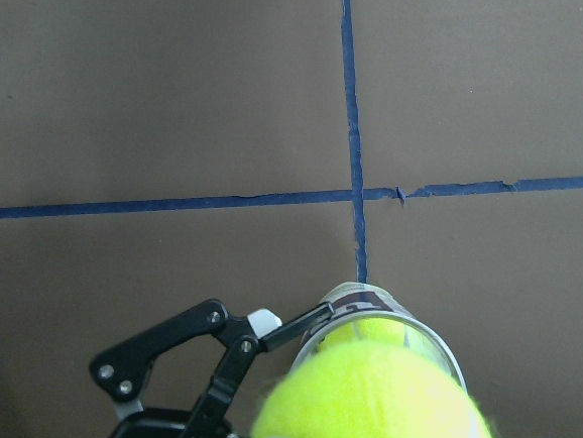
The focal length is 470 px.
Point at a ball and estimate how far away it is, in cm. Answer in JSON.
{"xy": [368, 393], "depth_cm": 13.1}
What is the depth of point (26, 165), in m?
0.427
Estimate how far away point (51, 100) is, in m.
0.431
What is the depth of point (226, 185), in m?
0.416
